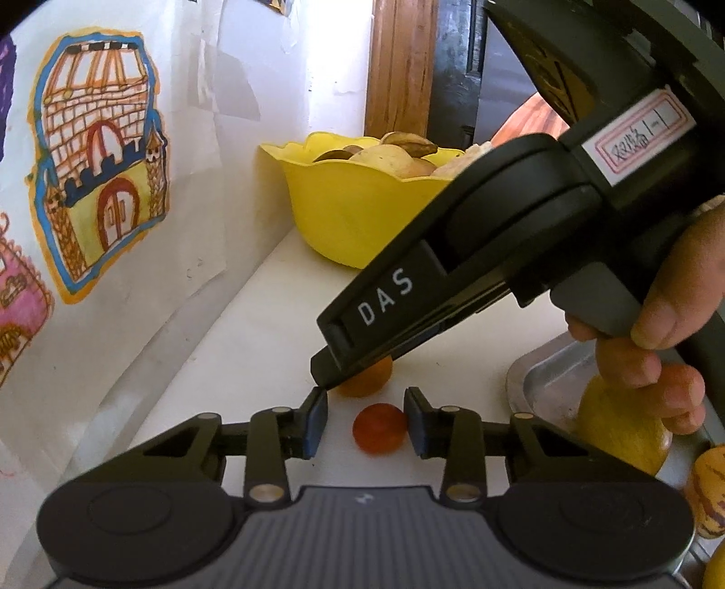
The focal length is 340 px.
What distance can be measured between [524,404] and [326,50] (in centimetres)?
41.0

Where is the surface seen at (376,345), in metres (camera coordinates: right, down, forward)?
(0.003, 0.008, 0.088)

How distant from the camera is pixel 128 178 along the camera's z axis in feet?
0.357

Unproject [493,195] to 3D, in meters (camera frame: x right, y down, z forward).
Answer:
(0.024, -0.022, 0.058)

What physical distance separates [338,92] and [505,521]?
42.4cm

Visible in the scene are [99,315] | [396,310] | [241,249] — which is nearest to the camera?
[396,310]

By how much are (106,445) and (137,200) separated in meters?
0.110

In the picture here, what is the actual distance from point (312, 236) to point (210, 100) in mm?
135

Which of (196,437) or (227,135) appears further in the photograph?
(227,135)

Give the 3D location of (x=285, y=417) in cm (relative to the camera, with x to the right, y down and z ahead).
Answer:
(-2.6, 3.4, 10.6)

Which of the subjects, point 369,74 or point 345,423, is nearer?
point 345,423

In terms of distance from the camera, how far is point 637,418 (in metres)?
0.110

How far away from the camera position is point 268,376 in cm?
18.0

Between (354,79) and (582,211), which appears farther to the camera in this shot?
(354,79)

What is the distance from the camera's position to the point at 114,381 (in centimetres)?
11.6

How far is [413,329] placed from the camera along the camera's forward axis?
0.085m

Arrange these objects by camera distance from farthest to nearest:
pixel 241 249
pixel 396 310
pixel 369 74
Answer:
1. pixel 369 74
2. pixel 241 249
3. pixel 396 310

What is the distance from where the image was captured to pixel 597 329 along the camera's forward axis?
0.102 m

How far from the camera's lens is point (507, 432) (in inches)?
3.71

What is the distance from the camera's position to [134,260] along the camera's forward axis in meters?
0.125

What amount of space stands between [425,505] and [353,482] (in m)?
0.090

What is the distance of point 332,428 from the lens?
15.7 centimetres

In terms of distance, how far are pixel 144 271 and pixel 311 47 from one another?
337 millimetres
